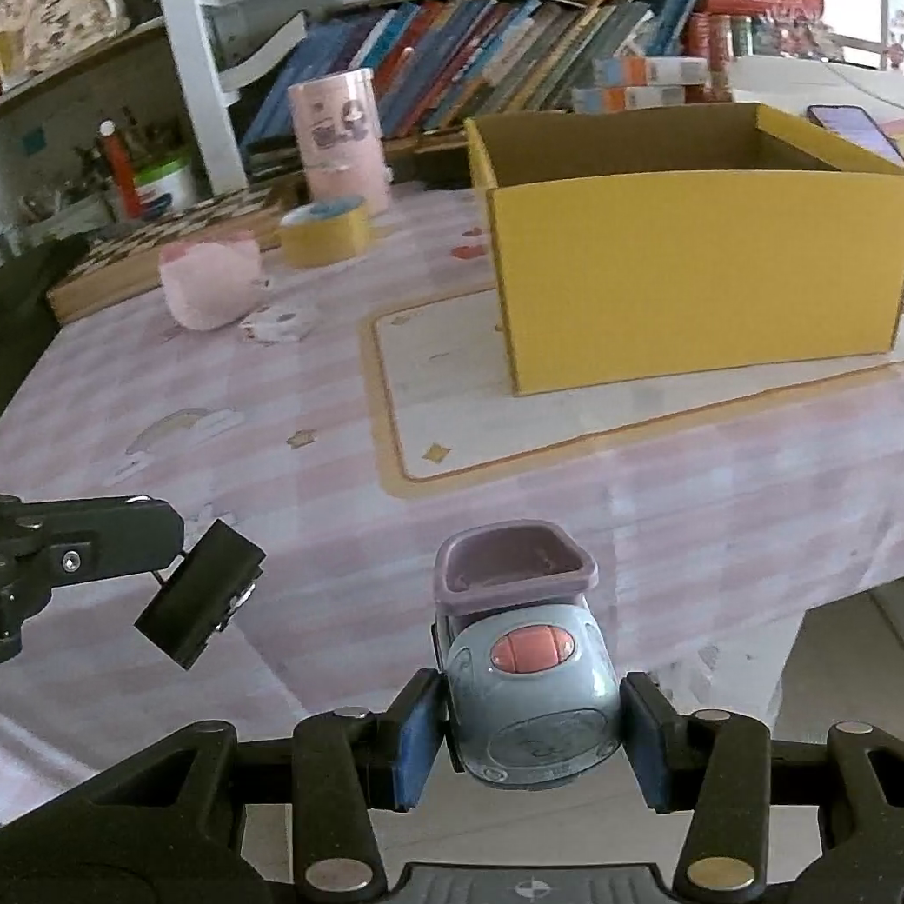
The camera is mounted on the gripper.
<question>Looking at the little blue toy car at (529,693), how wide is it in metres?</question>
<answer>0.032 metres.</answer>
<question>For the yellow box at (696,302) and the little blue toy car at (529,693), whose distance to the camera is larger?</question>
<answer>The yellow box.</answer>
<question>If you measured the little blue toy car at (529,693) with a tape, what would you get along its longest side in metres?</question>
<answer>0.057 metres.</answer>
